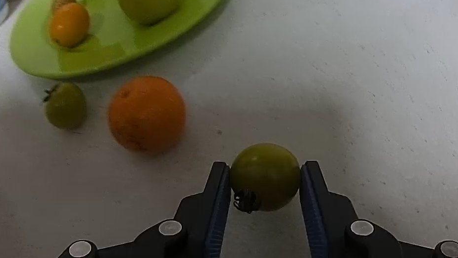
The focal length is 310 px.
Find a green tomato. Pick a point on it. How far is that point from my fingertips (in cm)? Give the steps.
Where the fingertips would meet: pixel (267, 172), depth ≈ 12.9 cm
Green tomato: pixel (264, 176), depth ≈ 11.0 cm
Ahead = object depth - fingertip depth = 11.0 - 12.9 = -1.9 cm
Right of the fingertips ≈ -0.1 cm
Down from the fingertips ≈ -0.4 cm
Distance = sqrt(ahead^2 + right^2 + down^2) = sqrt((-1.9)^2 + (-0.1)^2 + (-0.4)^2) = 1.9 cm
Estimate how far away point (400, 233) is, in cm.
12.6
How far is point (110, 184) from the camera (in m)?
0.145
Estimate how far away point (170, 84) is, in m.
0.152
